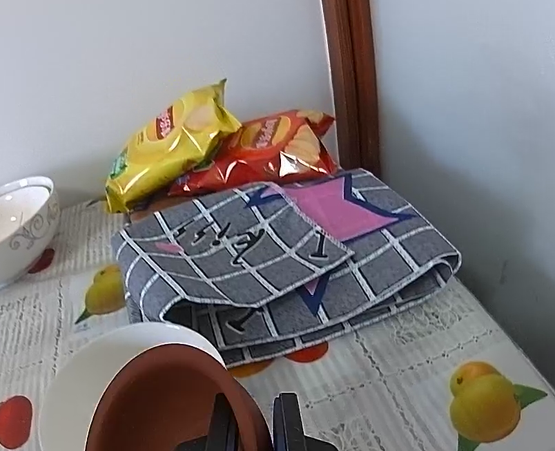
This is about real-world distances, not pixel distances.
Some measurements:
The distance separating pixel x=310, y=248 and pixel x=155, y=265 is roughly 12.9 cm.
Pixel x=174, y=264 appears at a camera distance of 33.2 cm.
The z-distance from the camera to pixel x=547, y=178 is 35.7 cm.
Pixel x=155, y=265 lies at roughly 31.1 cm from the camera.
